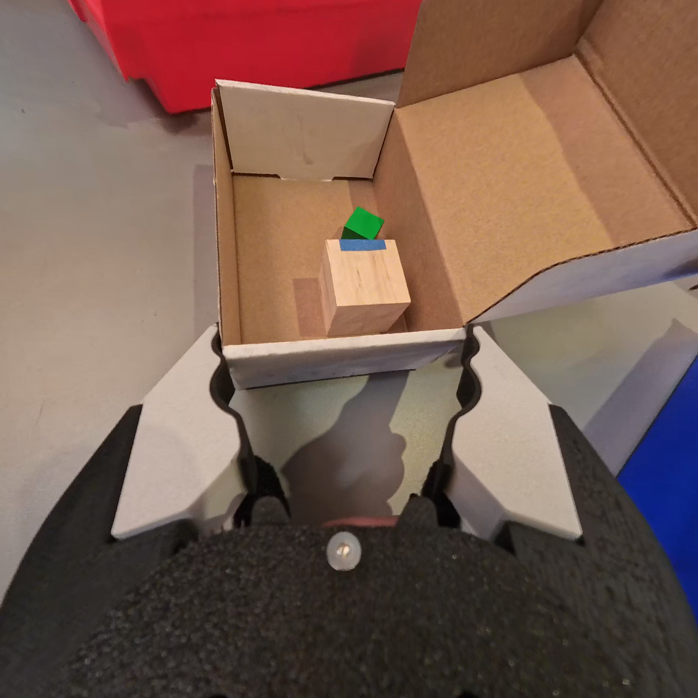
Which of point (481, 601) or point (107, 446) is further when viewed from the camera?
point (107, 446)

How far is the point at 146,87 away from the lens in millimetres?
213

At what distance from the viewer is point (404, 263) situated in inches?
7.08

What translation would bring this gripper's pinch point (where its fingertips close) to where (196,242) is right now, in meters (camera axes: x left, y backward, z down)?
(0.093, -0.027, -0.050)

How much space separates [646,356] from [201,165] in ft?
1.153

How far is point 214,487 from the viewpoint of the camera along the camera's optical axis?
6.4cm

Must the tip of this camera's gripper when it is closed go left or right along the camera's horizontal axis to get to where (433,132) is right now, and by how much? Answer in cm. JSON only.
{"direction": "right", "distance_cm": 4.9}

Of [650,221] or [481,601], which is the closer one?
[481,601]

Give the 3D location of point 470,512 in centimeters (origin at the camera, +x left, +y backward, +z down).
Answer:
(-2.8, -6.7, 3.7)

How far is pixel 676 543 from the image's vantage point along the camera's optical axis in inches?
4.83

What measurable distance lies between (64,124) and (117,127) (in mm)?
29

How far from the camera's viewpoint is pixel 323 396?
6.41 inches

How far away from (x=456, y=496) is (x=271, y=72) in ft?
0.962

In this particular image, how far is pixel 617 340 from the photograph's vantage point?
222mm

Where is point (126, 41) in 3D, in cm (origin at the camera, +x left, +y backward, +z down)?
(12.2, -16.0, -16.8)

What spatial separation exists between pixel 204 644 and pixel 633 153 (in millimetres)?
225

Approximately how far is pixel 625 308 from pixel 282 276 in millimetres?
270

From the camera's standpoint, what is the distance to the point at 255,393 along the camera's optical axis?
15.6 centimetres

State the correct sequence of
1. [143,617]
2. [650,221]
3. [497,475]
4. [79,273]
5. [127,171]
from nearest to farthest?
[143,617] < [497,475] < [650,221] < [79,273] < [127,171]

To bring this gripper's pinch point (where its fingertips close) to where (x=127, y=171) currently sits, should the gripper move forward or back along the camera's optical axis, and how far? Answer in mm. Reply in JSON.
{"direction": "forward", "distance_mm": 34}

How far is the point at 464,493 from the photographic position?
0.221 ft

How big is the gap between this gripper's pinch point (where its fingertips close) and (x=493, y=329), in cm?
11.3

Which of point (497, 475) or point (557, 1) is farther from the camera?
point (557, 1)

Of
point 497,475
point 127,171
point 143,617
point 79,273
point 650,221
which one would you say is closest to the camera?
point 143,617

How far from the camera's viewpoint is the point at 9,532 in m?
0.118

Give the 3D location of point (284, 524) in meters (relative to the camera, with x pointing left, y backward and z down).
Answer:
(0.012, -0.057, 0.034)

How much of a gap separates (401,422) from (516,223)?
116 mm
